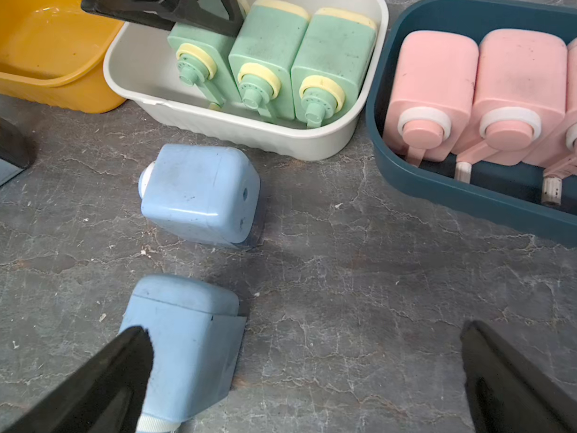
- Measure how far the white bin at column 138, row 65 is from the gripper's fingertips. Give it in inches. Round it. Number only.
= 13
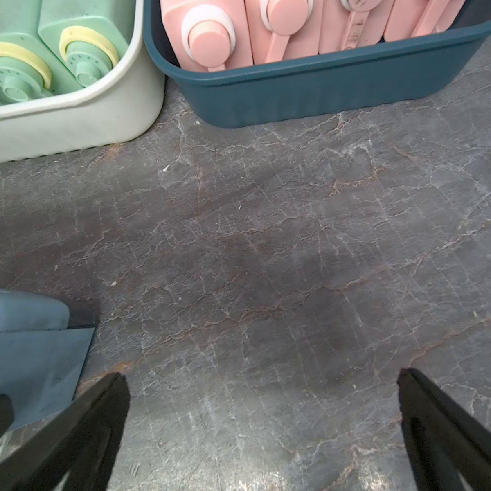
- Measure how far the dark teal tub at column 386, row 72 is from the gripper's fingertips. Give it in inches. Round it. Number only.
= 8
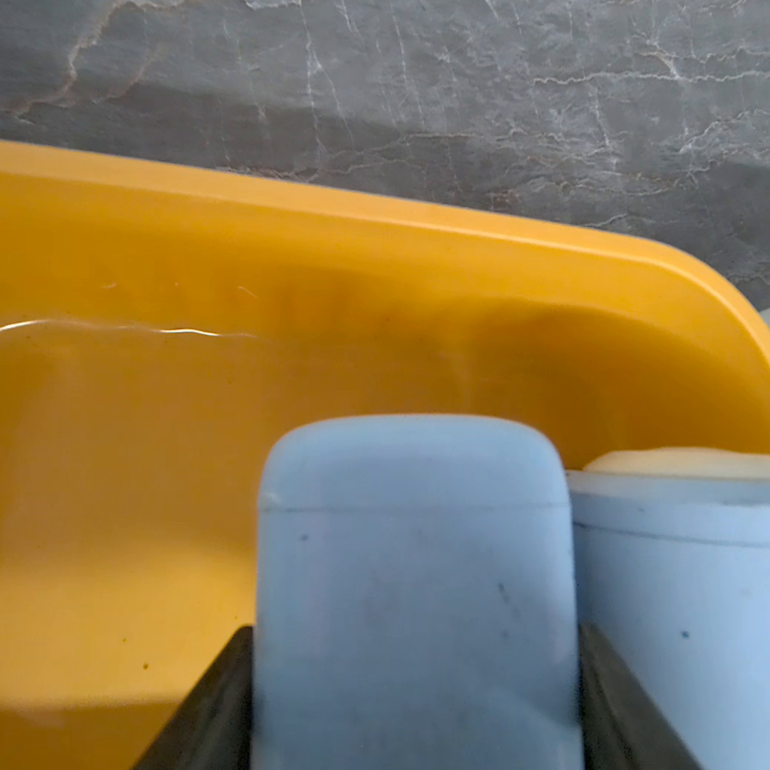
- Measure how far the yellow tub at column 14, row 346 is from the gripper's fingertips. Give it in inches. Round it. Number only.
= 5
